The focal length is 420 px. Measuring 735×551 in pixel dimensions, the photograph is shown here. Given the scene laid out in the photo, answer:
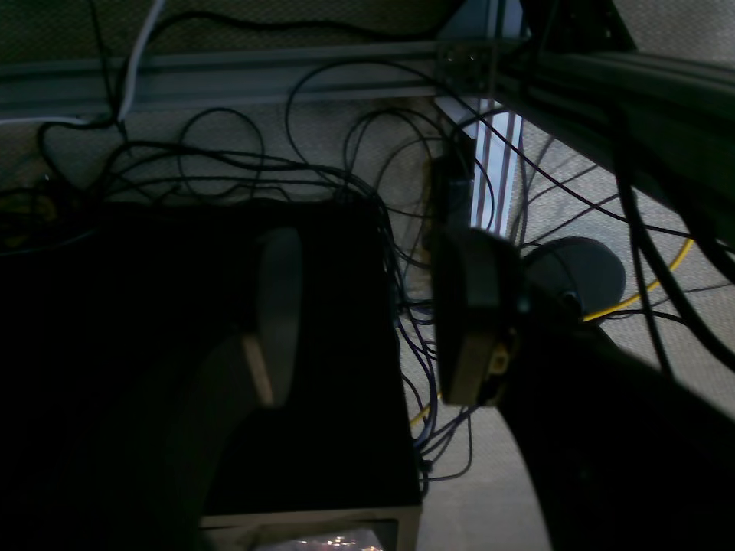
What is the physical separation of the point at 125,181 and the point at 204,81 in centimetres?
21.9

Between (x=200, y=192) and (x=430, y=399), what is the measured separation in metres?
0.545

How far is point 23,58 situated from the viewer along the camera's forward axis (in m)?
0.517

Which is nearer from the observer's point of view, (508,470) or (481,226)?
(481,226)

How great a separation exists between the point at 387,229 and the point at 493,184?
17.2 cm

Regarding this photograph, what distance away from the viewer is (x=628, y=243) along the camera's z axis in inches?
27.02

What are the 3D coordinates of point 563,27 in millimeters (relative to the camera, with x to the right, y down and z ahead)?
(162, -204, 339)

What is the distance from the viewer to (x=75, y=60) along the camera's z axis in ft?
1.647

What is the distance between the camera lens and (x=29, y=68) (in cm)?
49.9

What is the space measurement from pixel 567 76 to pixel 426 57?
9.09 inches

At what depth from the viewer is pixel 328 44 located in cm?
52.1

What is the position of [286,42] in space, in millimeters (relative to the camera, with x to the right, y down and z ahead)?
(-99, -289, 520)

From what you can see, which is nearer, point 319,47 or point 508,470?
point 319,47

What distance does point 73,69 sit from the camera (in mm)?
502

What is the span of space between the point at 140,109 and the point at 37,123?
171mm

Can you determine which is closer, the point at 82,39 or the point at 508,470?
the point at 82,39

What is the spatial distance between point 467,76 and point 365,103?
0.142m

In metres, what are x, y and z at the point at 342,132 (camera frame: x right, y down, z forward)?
(-0.034, -0.201, 0.589)

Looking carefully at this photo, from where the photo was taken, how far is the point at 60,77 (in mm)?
503

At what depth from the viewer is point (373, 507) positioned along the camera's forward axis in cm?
25.6

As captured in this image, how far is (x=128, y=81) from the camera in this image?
19.34 inches
